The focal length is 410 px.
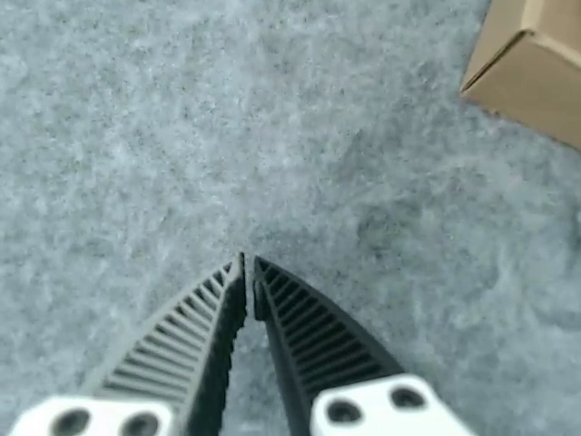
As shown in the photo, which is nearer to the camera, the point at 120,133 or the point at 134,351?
the point at 134,351

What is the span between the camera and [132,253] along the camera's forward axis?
14.7cm

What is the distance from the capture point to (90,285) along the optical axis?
0.144 metres

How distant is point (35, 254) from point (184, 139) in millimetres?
66

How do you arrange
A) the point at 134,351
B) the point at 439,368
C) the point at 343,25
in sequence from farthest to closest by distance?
the point at 343,25 → the point at 439,368 → the point at 134,351

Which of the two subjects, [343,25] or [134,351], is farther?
[343,25]

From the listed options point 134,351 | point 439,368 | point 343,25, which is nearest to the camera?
point 134,351

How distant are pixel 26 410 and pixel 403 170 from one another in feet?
0.516

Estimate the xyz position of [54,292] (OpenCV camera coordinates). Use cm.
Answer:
(-8.2, 2.5, 14.3)

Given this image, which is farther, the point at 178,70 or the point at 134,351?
the point at 178,70

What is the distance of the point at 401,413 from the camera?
69 millimetres

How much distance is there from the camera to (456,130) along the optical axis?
16.5 centimetres

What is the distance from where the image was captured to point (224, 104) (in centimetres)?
16.0

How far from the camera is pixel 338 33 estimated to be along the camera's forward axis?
17.0cm

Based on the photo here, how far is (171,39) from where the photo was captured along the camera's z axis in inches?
6.44

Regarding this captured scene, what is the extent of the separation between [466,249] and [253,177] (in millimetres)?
85

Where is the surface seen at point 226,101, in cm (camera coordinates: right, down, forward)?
(-2.4, -4.6, 16.0)

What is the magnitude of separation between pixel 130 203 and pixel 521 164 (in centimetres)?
15.2

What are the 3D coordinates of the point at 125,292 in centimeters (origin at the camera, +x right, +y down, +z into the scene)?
(-5.7, 2.6, 14.4)

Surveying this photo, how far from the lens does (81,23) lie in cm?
16.2

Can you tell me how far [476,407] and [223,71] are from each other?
15.6cm

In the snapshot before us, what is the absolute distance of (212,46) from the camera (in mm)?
164

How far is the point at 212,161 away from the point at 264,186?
0.072ft
